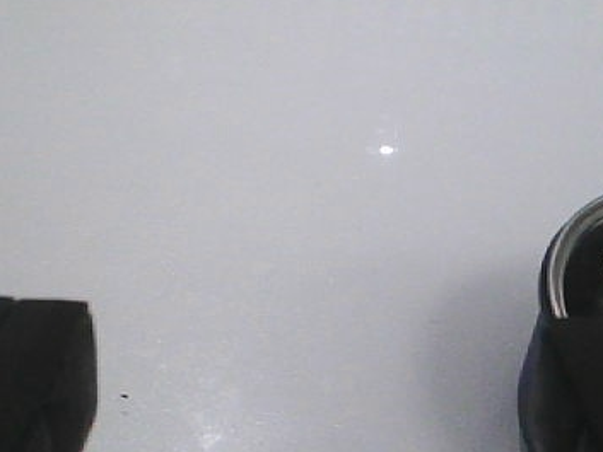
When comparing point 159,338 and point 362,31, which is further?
point 362,31

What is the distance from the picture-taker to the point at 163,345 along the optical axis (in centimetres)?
44.1

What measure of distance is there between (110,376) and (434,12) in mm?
455

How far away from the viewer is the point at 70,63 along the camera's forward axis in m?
0.642

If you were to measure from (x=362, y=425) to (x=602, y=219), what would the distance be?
0.149m

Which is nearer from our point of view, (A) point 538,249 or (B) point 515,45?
(A) point 538,249

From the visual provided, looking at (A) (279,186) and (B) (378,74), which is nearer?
(A) (279,186)

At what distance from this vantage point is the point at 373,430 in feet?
1.329

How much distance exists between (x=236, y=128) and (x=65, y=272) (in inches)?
6.62

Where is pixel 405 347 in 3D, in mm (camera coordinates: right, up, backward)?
(55, -63, -442)

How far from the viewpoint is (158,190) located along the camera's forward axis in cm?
53.4

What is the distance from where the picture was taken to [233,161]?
22.02 inches

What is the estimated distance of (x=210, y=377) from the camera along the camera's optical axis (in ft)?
1.397

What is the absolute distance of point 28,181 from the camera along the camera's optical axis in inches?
21.14

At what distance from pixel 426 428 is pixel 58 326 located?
0.328m

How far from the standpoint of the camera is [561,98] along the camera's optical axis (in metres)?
0.633

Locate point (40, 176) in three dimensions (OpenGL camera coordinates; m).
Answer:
(-0.167, 0.032, -0.540)

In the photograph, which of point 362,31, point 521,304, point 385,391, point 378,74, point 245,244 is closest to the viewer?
point 385,391

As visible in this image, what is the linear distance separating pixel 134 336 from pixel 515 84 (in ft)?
1.196

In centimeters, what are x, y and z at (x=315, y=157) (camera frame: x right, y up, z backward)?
(0.9, 4.6, -56.6)

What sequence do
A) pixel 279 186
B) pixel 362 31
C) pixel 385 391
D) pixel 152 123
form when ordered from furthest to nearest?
1. pixel 362 31
2. pixel 152 123
3. pixel 279 186
4. pixel 385 391

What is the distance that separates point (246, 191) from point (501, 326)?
0.595ft

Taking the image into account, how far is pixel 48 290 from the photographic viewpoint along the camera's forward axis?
0.469 m
